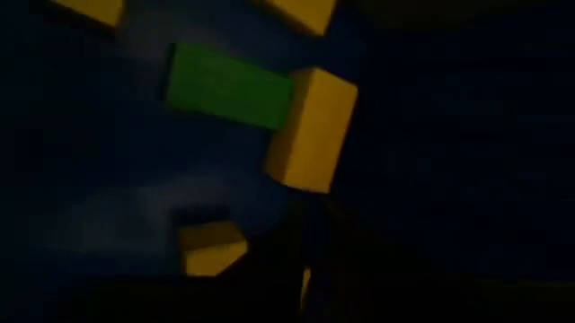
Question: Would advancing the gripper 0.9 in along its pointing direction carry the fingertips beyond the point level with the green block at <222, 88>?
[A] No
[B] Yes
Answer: [A]

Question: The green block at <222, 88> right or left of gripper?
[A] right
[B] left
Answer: [B]

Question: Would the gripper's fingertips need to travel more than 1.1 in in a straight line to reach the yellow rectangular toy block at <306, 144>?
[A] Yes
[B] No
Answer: [A]

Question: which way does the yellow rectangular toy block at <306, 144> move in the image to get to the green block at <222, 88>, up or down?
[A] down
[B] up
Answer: [B]

